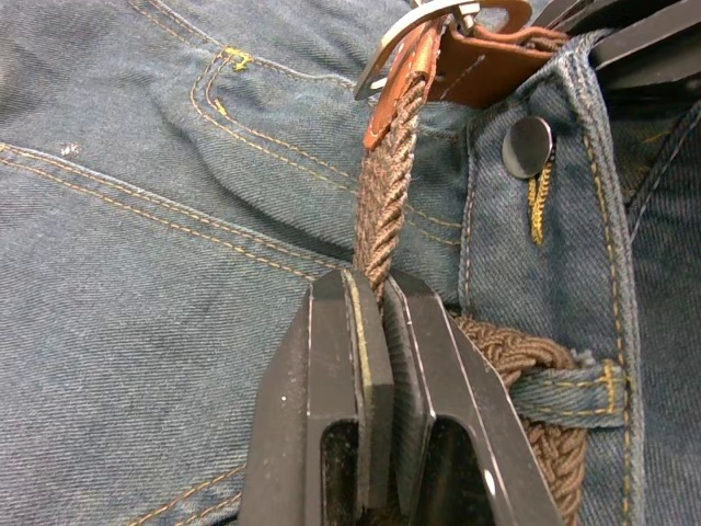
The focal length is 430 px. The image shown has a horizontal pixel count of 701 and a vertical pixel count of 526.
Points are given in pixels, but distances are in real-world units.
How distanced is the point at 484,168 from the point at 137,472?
0.12 meters

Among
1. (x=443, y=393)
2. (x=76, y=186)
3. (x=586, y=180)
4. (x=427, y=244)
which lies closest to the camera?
(x=443, y=393)

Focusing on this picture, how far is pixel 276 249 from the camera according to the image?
5.45 inches

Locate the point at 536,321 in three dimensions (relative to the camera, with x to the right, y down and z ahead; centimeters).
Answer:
(4.3, 1.4, 9.8)

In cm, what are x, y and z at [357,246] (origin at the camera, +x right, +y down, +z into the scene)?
(0.2, -0.4, 10.6)

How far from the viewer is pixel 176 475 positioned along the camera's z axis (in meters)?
0.11

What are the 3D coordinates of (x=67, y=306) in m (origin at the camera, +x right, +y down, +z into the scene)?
(-0.089, 0.014, 0.136)

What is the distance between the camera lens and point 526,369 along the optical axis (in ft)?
0.29

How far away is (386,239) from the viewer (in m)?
0.09

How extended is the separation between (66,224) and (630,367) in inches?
6.95

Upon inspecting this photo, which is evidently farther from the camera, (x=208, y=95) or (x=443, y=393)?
(x=208, y=95)

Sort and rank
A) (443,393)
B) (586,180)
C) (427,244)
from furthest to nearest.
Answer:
1. (427,244)
2. (586,180)
3. (443,393)

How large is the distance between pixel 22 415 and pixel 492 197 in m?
0.14

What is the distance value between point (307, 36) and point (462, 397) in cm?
17.6

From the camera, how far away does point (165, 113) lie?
173 mm

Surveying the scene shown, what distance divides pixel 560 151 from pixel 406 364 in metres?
0.07

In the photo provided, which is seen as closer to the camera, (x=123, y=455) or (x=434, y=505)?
(x=434, y=505)

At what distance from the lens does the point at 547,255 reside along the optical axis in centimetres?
10.1

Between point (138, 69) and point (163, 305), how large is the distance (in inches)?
4.78

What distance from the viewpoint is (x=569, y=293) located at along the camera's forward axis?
0.307ft

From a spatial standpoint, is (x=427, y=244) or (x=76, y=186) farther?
(x=76, y=186)

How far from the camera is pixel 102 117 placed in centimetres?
18.3

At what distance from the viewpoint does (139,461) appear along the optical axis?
0.11 metres
